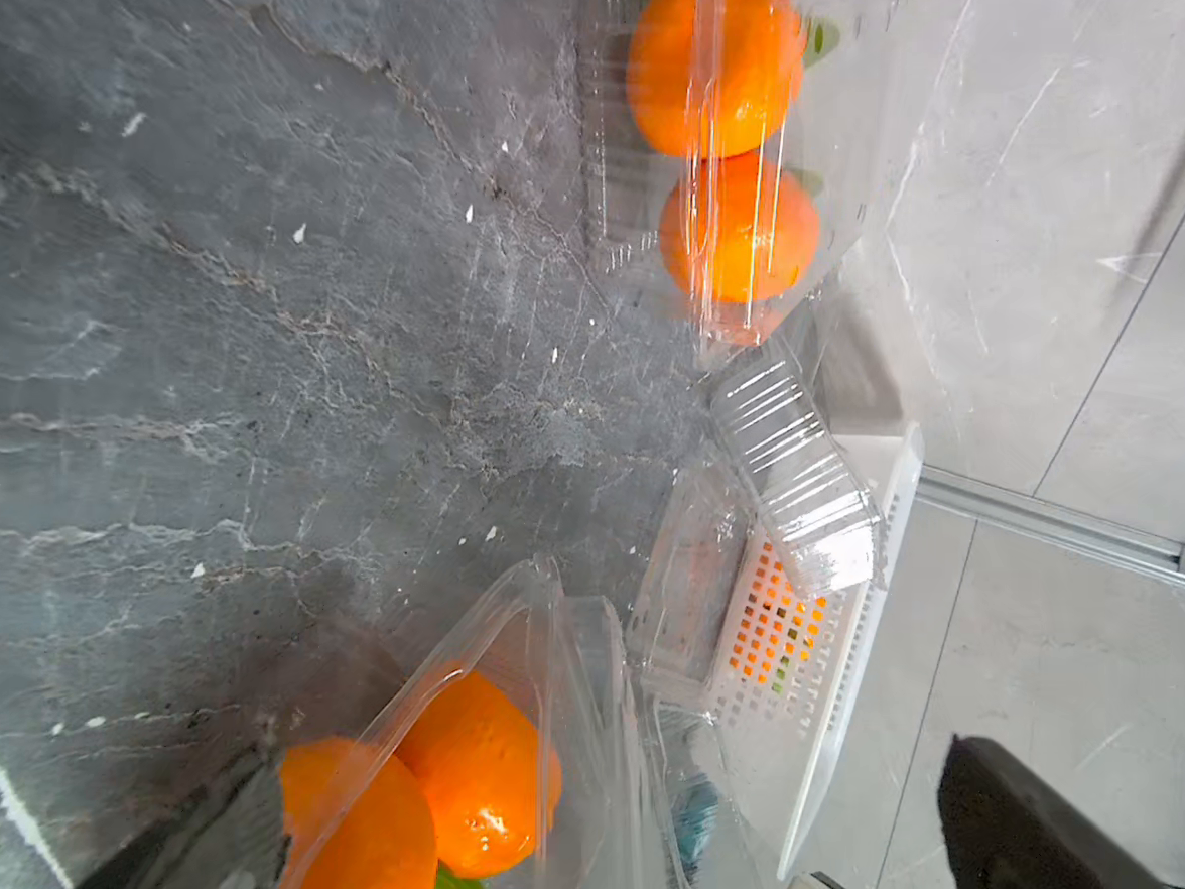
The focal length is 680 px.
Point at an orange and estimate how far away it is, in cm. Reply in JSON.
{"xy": [712, 118], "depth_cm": 21.2}
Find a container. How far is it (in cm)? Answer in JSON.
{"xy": [712, 240], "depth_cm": 24.6}
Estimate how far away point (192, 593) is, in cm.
16.2
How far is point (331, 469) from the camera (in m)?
0.19
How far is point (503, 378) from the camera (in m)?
0.24
